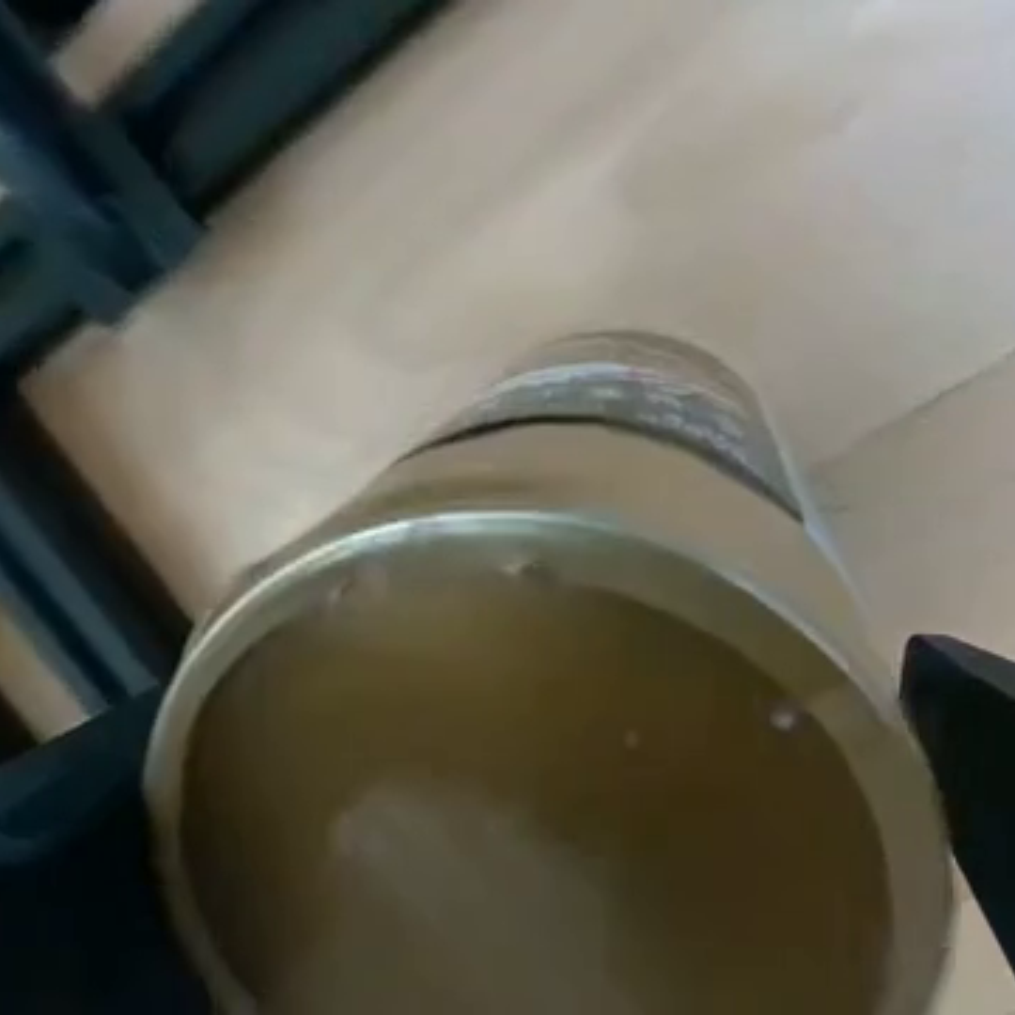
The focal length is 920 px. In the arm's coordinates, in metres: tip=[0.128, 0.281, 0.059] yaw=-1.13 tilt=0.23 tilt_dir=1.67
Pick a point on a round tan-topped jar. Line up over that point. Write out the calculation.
Round tan-topped jar: pixel (545, 762)
Going straight down, the gripper lands at: (580, 676)
Gap right in the image ~ 0.003 m
Gap up in the image ~ 0.011 m (measured in the arm's xy plane; from this camera angle, the point appears below the landing spot)
Image right, in the arm's axes = (cos(yaw), sin(yaw)) = (cos(-1.13), sin(-1.13)) = (0.427, -0.904)
Image up, in the arm's axes = (-sin(yaw), cos(yaw)) = (0.904, 0.427)
Move = gap right * image right + gap up * image up = 0.003 * (0.427, -0.904) + 0.011 * (0.904, 0.427) = (0.011, 0.002) m
Target = tip + move = (0.128, 0.281) + (0.011, 0.002) = (0.139, 0.283) m
Length of the move = sqrt(0.011**2 + 0.002**2) = 0.011 m
Lined up already (within 0.02 m)? 0.011 < 0.02, so yes
